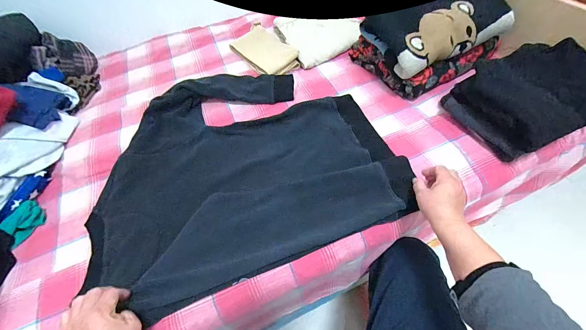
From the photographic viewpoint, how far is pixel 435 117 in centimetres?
64.3

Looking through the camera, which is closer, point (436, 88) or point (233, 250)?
point (233, 250)

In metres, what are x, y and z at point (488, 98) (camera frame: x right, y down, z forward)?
(0.405, -0.138, 0.539)

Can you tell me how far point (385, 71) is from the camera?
700 millimetres

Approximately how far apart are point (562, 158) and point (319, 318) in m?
0.79

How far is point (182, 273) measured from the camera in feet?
1.50

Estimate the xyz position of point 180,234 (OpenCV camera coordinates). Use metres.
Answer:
(-0.212, 0.130, 0.490)

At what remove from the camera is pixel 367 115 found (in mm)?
650

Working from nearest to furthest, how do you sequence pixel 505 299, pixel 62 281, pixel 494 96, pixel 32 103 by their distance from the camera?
1. pixel 505 299
2. pixel 62 281
3. pixel 494 96
4. pixel 32 103

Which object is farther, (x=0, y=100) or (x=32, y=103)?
(x=32, y=103)

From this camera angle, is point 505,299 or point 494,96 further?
point 494,96

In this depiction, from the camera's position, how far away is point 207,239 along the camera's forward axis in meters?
0.49

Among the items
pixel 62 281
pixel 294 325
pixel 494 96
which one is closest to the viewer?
pixel 62 281

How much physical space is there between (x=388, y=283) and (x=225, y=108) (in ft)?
1.85

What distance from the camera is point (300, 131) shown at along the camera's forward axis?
61.7cm

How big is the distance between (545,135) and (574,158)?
0.591ft

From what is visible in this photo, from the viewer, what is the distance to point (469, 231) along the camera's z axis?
372 mm

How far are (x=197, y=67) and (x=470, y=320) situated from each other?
2.955 feet

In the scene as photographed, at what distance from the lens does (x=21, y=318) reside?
43.9cm

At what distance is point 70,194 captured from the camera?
58.5cm

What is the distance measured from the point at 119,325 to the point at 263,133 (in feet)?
1.42

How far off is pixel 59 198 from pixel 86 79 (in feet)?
1.42

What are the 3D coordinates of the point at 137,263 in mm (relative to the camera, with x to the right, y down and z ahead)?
(-280, 177, 469)
